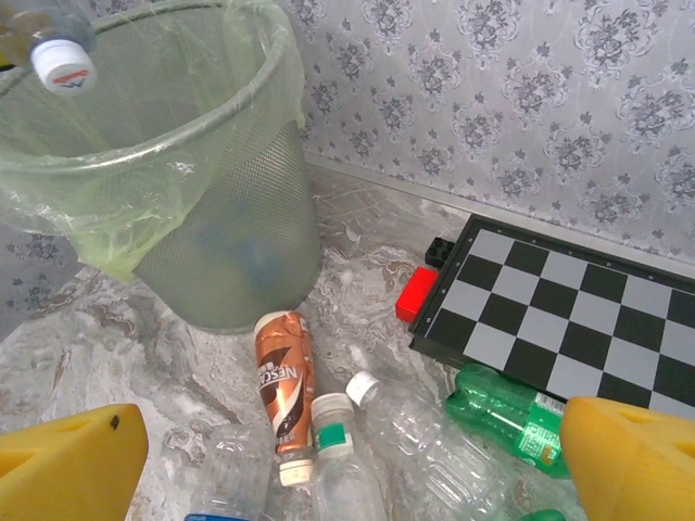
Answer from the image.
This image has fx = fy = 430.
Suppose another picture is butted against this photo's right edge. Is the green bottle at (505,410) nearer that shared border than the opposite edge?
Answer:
yes
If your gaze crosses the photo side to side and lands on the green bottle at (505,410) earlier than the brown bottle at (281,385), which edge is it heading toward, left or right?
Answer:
left
